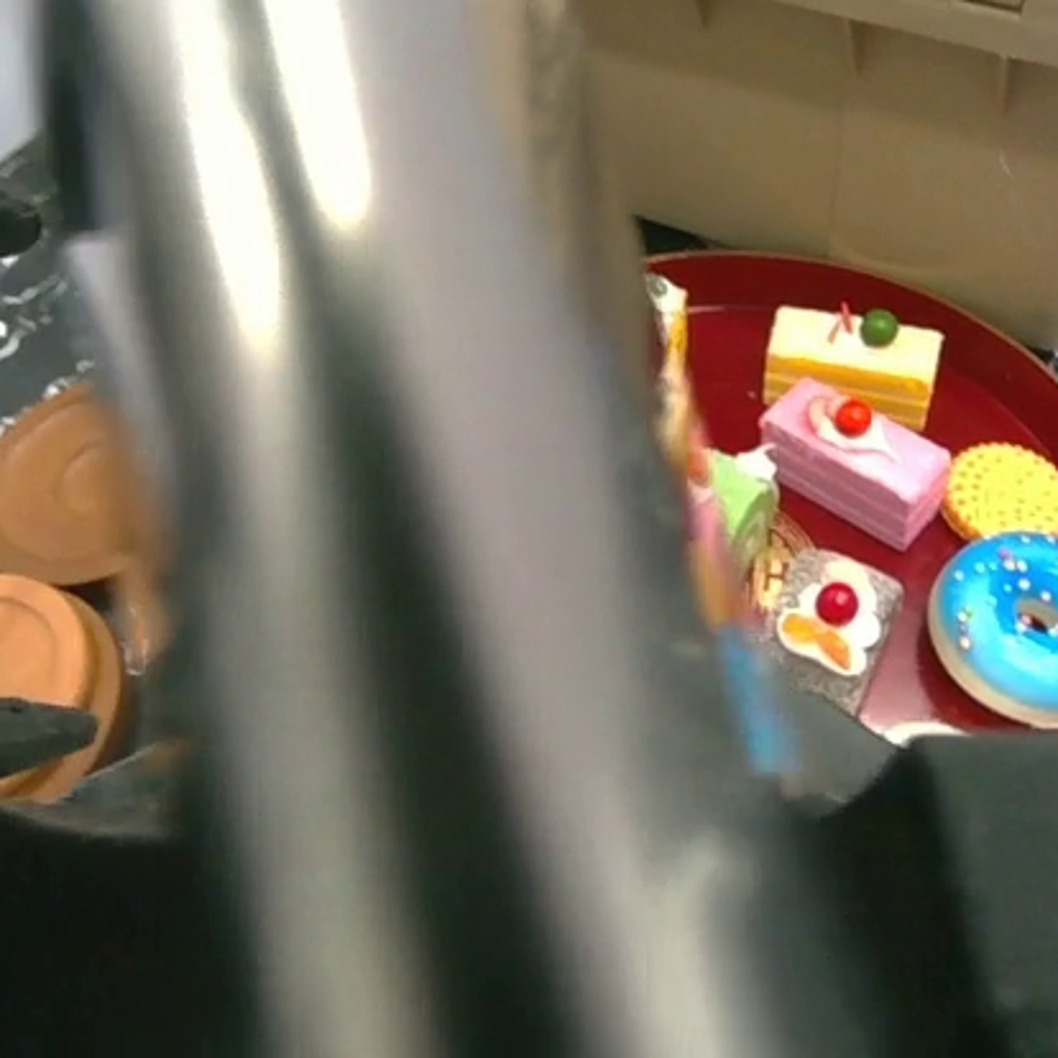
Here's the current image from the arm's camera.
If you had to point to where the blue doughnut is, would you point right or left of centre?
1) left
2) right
2) right
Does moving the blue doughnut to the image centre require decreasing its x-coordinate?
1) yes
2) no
1) yes
